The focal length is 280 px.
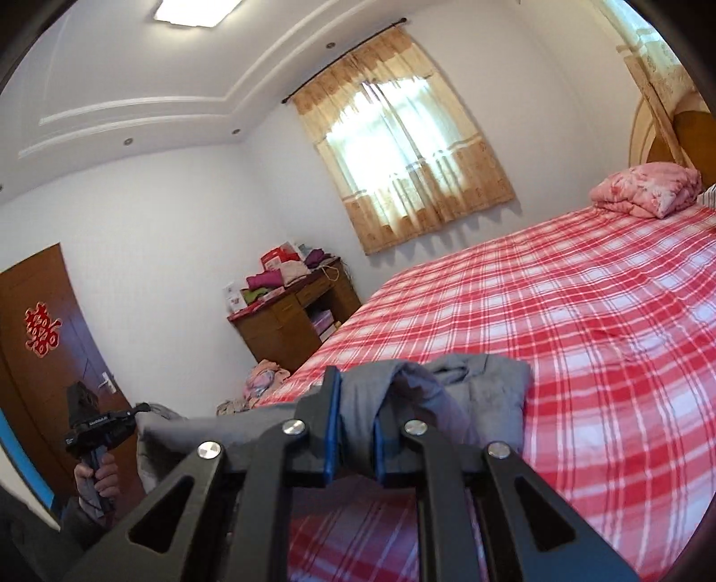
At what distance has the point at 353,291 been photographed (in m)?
2.866

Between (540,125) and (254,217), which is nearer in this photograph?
(540,125)

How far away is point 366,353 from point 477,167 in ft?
5.979

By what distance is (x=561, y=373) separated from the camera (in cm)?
32.4

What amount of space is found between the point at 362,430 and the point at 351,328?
979 mm

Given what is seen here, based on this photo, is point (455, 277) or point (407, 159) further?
point (407, 159)

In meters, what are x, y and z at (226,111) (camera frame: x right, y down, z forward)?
(-1.219, -1.961, 2.043)

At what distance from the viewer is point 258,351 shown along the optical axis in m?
2.248

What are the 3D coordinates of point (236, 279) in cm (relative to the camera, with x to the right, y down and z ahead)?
(-104.8, -25.7, 243.0)

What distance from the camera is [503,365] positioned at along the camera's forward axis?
36.0 centimetres

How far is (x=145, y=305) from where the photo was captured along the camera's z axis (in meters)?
1.713

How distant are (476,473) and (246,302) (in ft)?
7.617

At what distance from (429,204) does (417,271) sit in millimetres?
974

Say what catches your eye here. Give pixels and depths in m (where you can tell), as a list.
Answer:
- red plaid bed [582, 336]: 0.352 m
- grey padded jacket [483, 381]

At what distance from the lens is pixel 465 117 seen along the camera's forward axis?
1.619 meters

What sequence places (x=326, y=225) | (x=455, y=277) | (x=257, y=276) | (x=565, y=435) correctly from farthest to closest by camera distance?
1. (x=326, y=225)
2. (x=257, y=276)
3. (x=455, y=277)
4. (x=565, y=435)

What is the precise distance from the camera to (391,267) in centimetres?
261.1

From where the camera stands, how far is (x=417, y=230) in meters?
2.252
